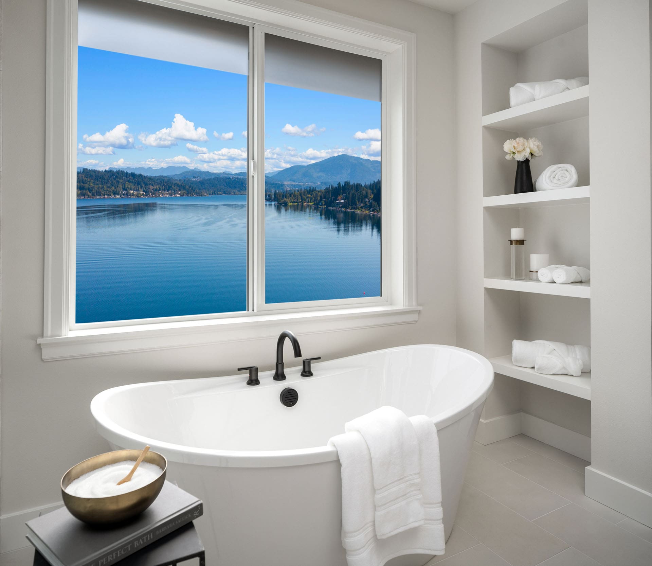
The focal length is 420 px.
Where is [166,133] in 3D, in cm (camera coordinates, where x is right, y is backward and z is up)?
(-84, -222, 79)

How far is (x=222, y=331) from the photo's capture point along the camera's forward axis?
2152mm

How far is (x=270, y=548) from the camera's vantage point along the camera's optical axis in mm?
1303

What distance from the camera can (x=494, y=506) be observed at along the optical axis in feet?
6.66

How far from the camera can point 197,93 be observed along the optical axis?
7.57 feet

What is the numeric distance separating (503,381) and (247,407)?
173 centimetres

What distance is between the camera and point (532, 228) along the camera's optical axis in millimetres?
2787

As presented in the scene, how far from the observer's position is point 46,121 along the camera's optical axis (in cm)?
177

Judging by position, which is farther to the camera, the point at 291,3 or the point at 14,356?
the point at 291,3

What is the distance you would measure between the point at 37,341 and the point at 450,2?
117 inches

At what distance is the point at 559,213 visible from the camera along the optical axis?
8.58 feet

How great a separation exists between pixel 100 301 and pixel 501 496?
86.7 inches

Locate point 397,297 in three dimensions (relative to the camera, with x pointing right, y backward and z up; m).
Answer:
(0.47, -2.77, -0.09)

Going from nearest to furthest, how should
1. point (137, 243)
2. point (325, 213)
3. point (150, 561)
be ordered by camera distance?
1. point (150, 561)
2. point (137, 243)
3. point (325, 213)

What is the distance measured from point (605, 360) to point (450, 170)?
1.48 meters

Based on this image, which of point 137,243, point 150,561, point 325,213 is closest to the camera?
point 150,561

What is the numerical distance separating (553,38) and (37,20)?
9.03 ft

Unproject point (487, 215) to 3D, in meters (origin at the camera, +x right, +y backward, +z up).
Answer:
(1.03, -2.71, 0.43)

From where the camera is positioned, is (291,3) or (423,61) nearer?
(291,3)

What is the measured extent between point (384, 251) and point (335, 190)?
20.4 inches

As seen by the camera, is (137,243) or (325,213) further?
(325,213)

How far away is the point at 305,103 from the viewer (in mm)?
2572

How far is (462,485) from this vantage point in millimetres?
1776
